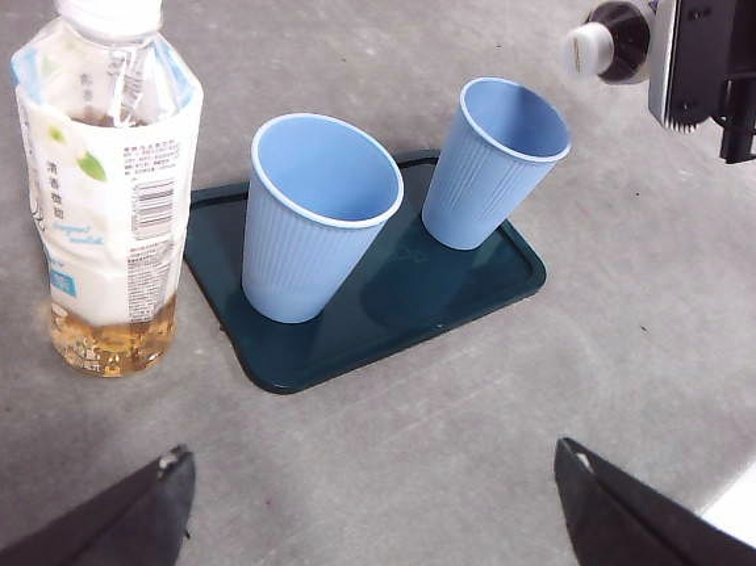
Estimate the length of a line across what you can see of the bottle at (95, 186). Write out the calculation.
Physical size ≈ 6.4 cm
Endpoints: (29, 196), (190, 174)
Apparent size = √((190 − 29)² + (196 − 174)²) = 162 px
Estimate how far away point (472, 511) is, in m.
0.357
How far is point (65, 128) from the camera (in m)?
0.199
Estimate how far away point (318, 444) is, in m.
0.348
